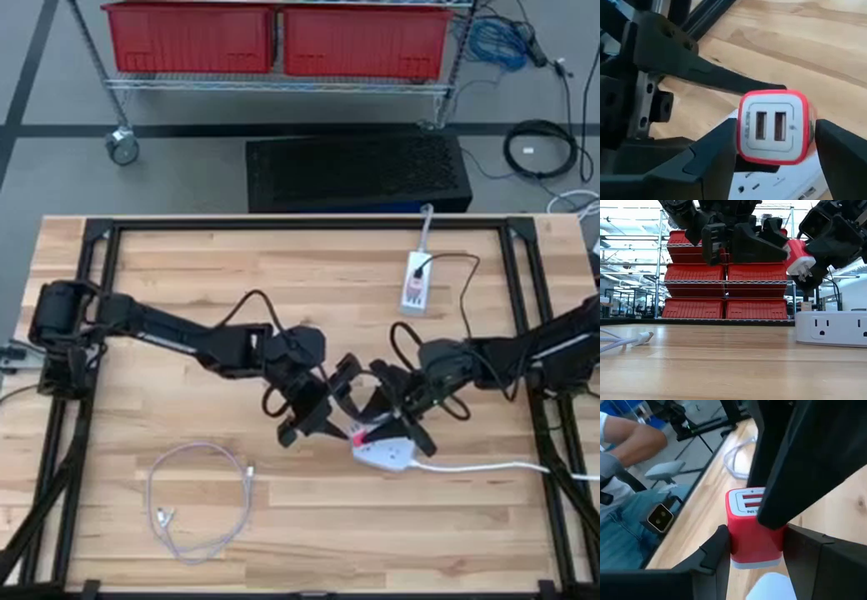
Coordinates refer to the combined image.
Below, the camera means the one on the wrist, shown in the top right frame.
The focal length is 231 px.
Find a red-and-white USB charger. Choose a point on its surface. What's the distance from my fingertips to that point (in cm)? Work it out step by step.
Where the fingertips would meet: pixel (779, 131), depth ≈ 11.0 cm
Red-and-white USB charger: pixel (773, 137), depth ≈ 9.7 cm
Forward = object depth − fingertip depth = 9.7 − 11.0 = -1.3 cm
Right of the fingertips ≈ -0.4 cm
Down from the fingertips ≈ 0.0 cm
Straight-line distance = √(forward² + right² + down²) = √((-1.3)² + (-0.4)² + 0.0²) = 1.4 cm
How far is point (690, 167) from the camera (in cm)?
6.1
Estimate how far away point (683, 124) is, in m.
0.325
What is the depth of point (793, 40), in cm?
32.5
